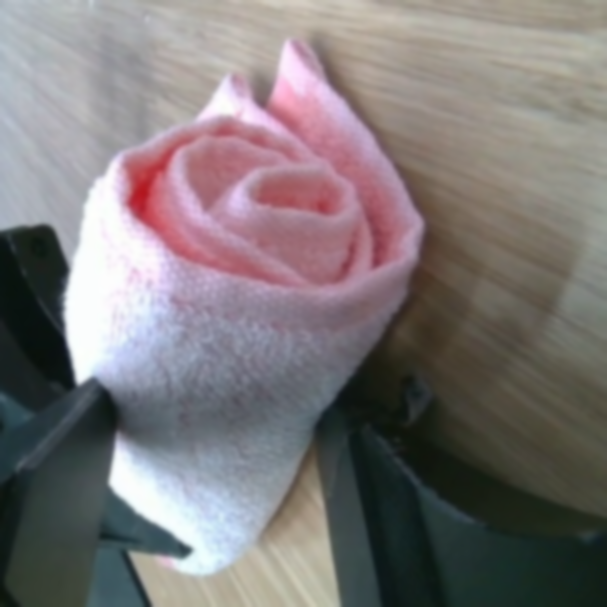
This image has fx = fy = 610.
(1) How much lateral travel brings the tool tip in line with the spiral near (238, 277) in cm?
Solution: 0.5 cm to the right
